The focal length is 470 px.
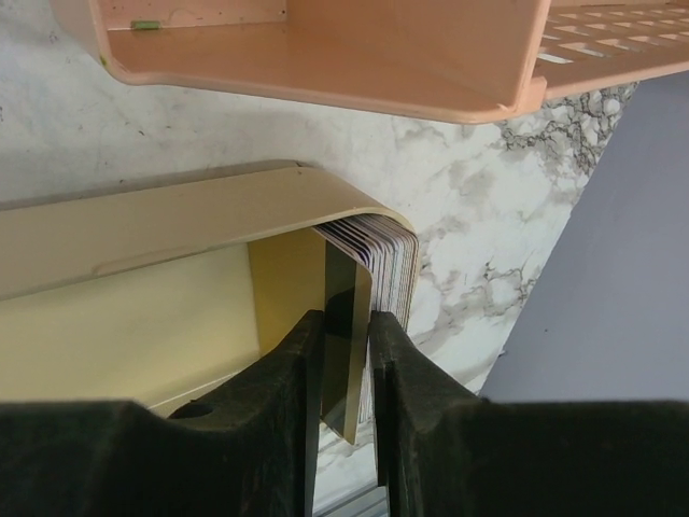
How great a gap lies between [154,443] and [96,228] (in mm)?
97

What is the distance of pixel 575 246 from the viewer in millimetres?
387

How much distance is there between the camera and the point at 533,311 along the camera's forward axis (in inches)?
16.81

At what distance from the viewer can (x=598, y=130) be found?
11.97 inches

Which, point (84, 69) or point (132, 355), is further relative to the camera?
point (132, 355)

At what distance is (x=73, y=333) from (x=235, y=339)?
60 millimetres

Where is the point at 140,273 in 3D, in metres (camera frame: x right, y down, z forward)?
(-0.066, 0.005, 0.156)

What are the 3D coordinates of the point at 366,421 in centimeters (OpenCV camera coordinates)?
(0.8, 5.8, 16.6)

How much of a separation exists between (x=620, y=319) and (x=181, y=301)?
13.59 inches

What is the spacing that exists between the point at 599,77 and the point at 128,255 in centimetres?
11.3

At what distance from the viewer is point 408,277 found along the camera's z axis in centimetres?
14.9

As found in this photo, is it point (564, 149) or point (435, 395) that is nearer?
point (435, 395)

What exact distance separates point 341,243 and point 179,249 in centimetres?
4.4

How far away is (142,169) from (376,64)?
0.258ft

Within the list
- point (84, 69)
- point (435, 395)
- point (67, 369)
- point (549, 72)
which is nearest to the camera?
point (435, 395)

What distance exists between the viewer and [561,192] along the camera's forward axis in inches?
12.54

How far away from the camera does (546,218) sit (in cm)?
32.4

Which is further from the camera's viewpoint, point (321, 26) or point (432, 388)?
point (321, 26)

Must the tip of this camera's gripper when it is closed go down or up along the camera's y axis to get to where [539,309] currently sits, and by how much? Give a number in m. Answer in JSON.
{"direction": "down", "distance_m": 0.028}

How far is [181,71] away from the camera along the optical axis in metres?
0.09

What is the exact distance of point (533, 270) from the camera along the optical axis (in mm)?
356

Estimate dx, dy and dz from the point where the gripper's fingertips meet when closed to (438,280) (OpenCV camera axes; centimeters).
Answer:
(5.5, -0.6, 12.9)

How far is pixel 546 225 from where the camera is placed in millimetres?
331

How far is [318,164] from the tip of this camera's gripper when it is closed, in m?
0.07

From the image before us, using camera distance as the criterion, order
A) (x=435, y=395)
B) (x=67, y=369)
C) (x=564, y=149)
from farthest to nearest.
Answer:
(x=564, y=149) > (x=67, y=369) > (x=435, y=395)

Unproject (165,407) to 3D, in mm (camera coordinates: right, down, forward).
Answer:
(-72, 60, 191)

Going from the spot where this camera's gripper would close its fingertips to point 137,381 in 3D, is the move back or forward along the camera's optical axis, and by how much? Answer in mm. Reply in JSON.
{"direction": "forward", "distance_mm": 27}
